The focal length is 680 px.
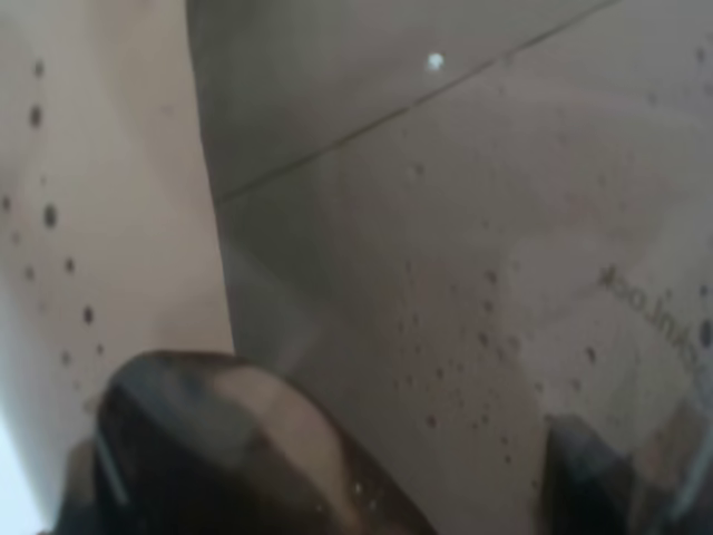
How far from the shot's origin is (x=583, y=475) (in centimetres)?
9.9

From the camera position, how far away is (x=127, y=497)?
9.2cm

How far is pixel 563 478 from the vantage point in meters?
0.106
